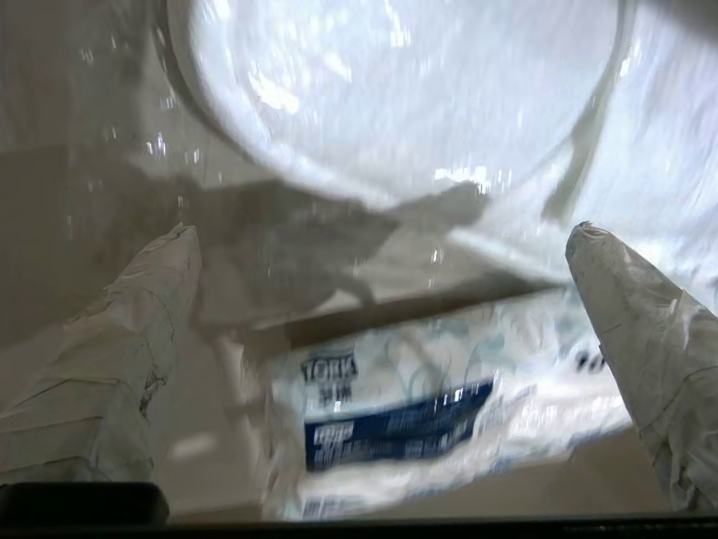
Prompt: what is distance of the spot at (371, 219) to the camera
I need it in inches. Leave out the unit.
Response: 6.9

Prompt: In this picture, how far from the camera is the spot at (553, 299)? I need it in inches. Leave out the unit.
Response: 7.8

Prompt: Any soft white plastic-wrapped tissue pack in view?
Response: Yes

